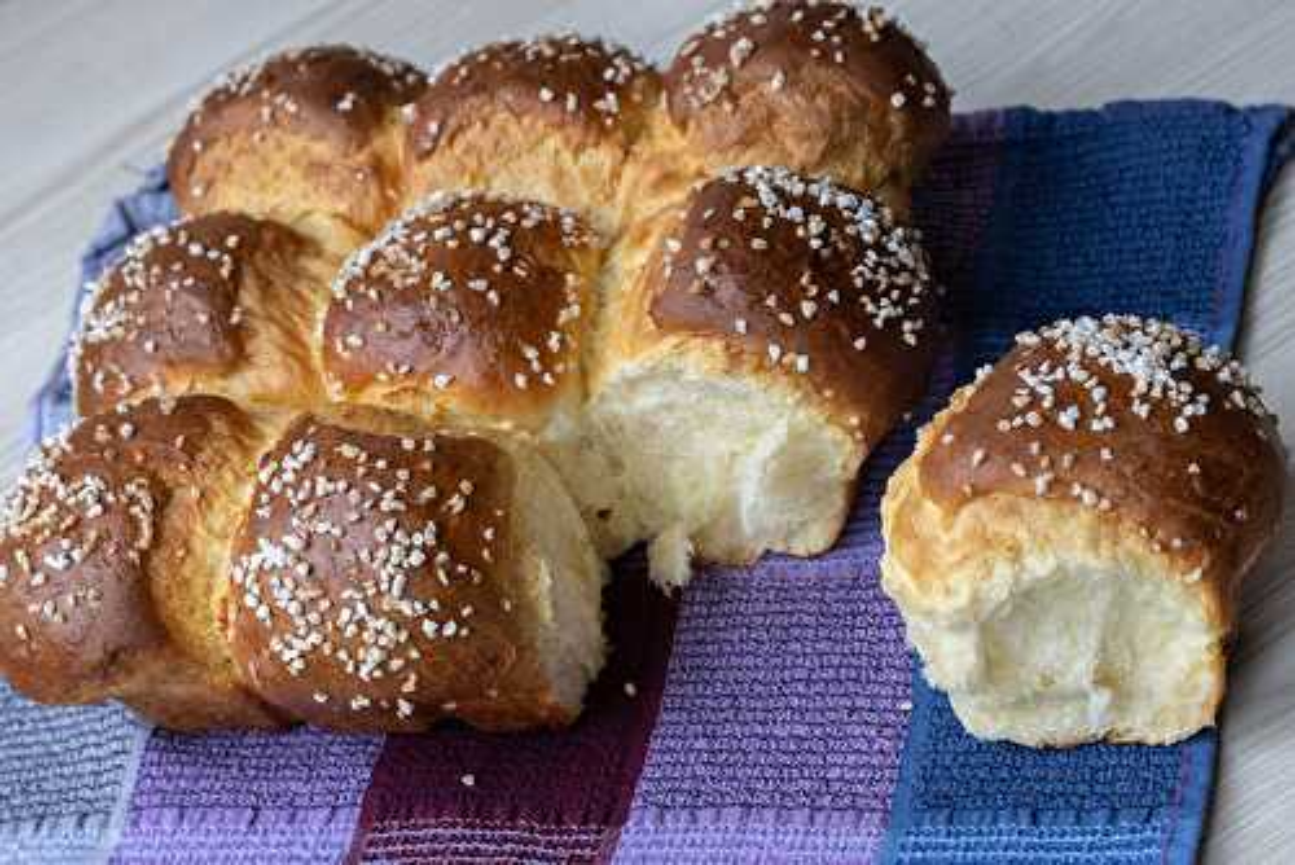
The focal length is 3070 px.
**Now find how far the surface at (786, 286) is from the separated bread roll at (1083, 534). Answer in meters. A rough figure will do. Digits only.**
0.10

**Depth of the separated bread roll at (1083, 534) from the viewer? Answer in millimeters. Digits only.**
612

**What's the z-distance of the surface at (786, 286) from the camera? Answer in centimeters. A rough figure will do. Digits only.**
68

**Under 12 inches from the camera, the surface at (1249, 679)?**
no

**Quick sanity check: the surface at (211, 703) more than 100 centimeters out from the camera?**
no

